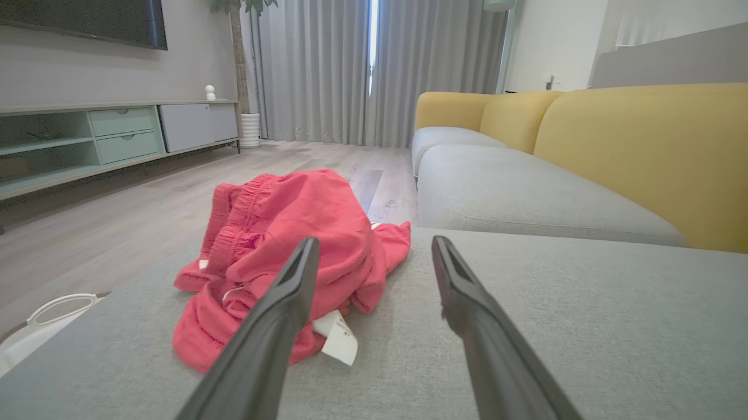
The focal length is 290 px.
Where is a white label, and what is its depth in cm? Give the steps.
Position in the image: (341, 343)
Edge pixels: (322, 348), (351, 333)
Size in the image = sqrt((351 - 322)**2 + (348 - 333)**2) = 33 px
Physical size ~ 2.4 cm
Distance = focal length * physical size / size in the image = 290 * 2.4 / 33 = 21.1 cm
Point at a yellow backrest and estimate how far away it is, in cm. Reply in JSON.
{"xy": [650, 139], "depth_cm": 79.9}
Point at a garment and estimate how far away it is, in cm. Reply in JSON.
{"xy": [242, 238], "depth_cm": 23.4}
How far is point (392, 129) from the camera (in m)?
3.677
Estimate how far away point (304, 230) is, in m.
0.210
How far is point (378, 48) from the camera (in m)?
3.352
